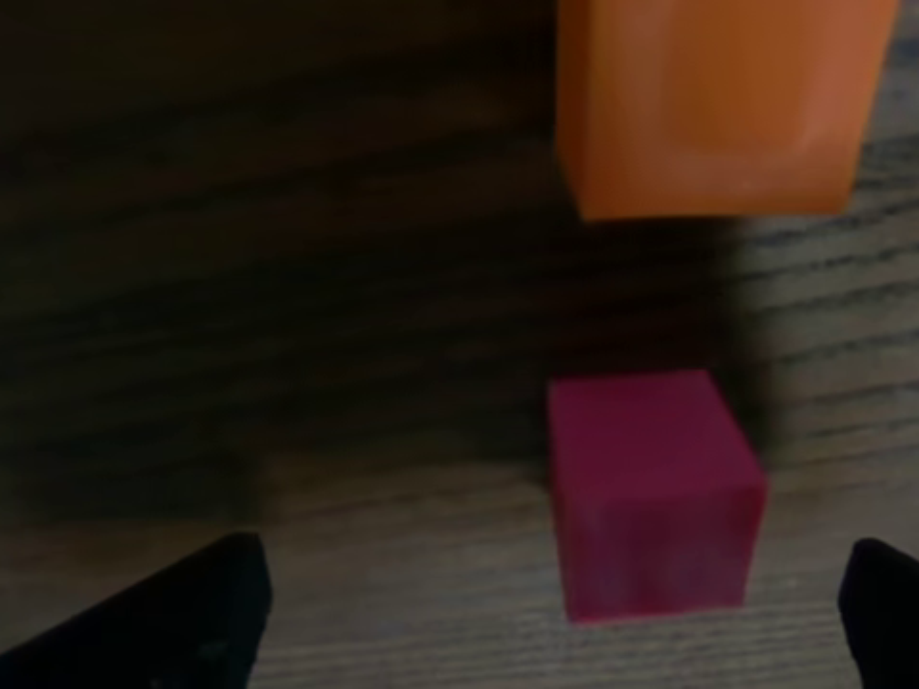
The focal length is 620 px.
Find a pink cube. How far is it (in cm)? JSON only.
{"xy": [655, 490], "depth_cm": 7.6}
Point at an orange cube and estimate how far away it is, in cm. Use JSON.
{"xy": [724, 104], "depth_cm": 5.1}
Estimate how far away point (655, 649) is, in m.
0.14
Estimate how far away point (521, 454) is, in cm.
10.4
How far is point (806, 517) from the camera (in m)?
0.12
